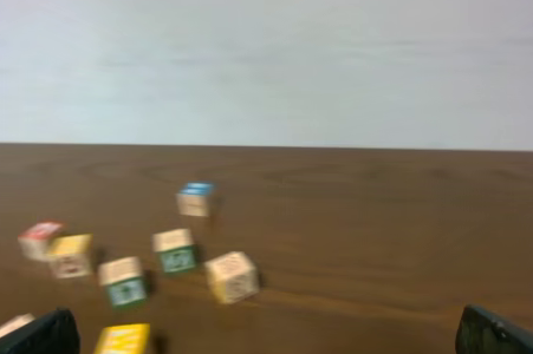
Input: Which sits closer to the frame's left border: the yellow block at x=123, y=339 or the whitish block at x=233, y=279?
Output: the yellow block
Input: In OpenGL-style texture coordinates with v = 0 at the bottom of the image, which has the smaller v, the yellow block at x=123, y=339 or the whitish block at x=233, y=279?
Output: the yellow block
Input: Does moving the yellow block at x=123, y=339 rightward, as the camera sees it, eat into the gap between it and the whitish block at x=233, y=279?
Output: yes
